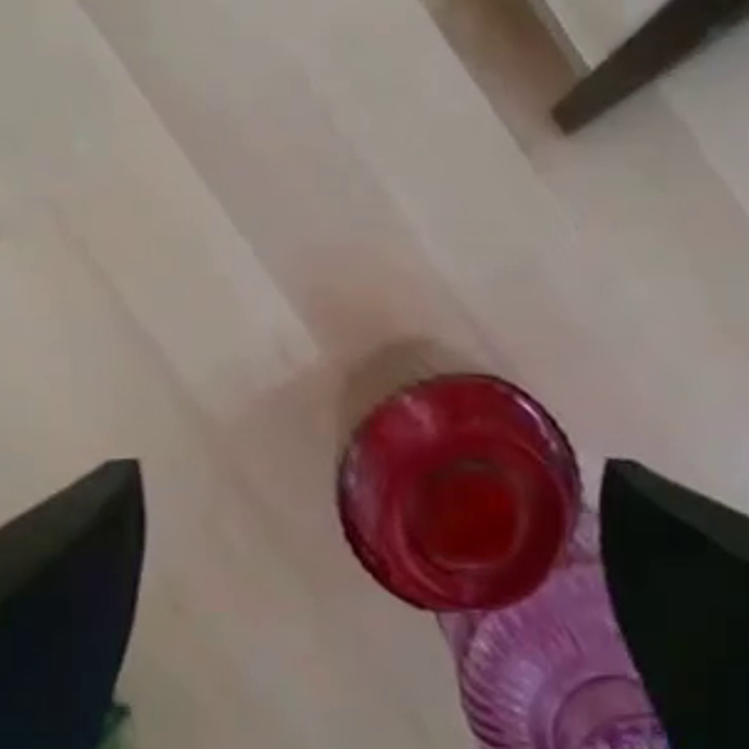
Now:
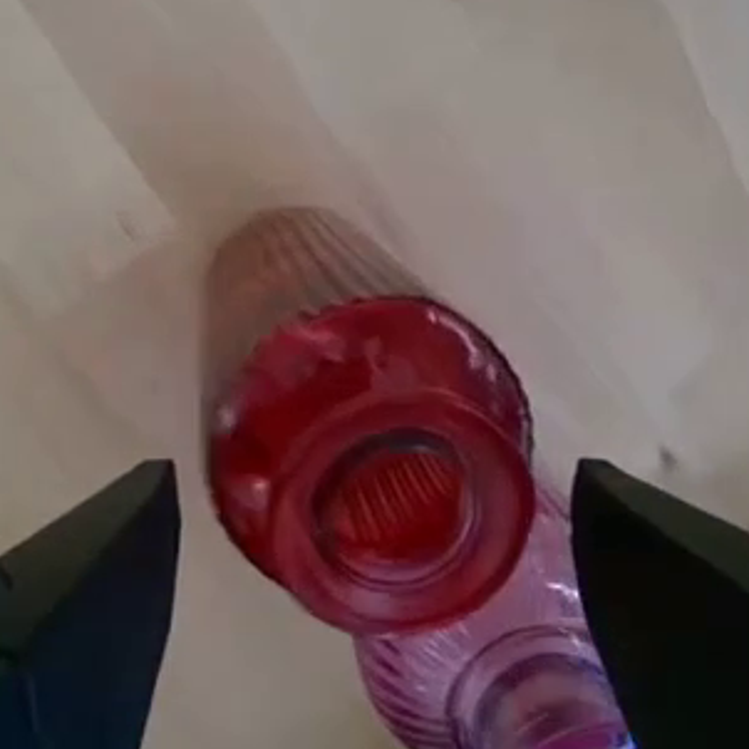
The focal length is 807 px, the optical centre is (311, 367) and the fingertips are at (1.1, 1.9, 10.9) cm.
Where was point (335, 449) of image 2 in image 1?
[425, 473]
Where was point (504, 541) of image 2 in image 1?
[547, 545]
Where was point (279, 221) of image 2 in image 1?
[405, 354]
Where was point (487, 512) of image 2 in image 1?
[534, 520]
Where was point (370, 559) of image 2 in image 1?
[449, 555]
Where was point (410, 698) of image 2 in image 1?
[501, 718]
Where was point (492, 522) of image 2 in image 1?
[537, 528]
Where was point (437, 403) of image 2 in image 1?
[508, 443]
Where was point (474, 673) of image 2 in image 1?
[556, 700]
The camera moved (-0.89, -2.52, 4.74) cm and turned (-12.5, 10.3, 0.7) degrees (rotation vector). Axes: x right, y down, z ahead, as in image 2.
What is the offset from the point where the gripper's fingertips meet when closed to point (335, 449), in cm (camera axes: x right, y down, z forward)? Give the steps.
Match in image 1: (425, 473)
Lens distortion: small
Corrected for the turn = (425, 473) rotated by (12.5, -10.3, -0.7) degrees = (279, 295)
Shift in y = 295 − 449 = -154 px
Pixels from centre = 295 − 367 = -72 px
Depth = (focal length × move down − pixels from centre × move ahead) / shift = (807 × (-2.52) − (-72) × 4.74) / (-154) = (-2033.64 − (-341.28)) / (-154) = -1692.36 / (-154) = 11.0 cm
Right of the camera = (x − centre x) × depth / focal length = (335 − 311) × 11.0 / 807 = 0.3 cm
Down from the camera = (y − centre y) × depth / focal length = (449 − 367) × 11.0 / 807 = 1.1 cm
From the fingertips = (right, down, depth) − fingertips = (0.3, 1.1, 11.0) − (1.1, 1.9, 10.9) = (-0.8, -0.8, 0.1) cm
Would the fingertips close on that exact spot? yes
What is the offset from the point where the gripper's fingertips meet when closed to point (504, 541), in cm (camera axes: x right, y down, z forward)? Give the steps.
Match in image 1: (547, 545)
Lens distortion: small
Corrected for the turn = (547, 545) rotated by (12.5, -10.3, -0.7) degrees = (393, 361)
Shift in y = 361 − 541 = -180 px
Pixels from centre = 361 − 367 = -6 px
Depth = (focal length × move down − pixels from centre × move ahead) / shift = (807 × (-2.52) − (-6) × 4.74) / (-180) = (-2033.64 − (-28.44)) / (-180) = -2005.2 / (-180) = 11.1 cm
Right of the camera = (x − centre x) × depth / focal length = (504 − 311) × 11.1 / 807 = 2.7 cm
Down from the camera = (y − centre y) × depth / focal length = (541 − 367) × 11.1 / 807 = 2.4 cm
From the fingertips = (right, down, depth) − fingertips = (2.7, 2.4, 11.1) − (1.1, 1.9, 10.9) = (1.6, 0.5, 0.2) cm
Would the fingertips close on that exact spot? yes
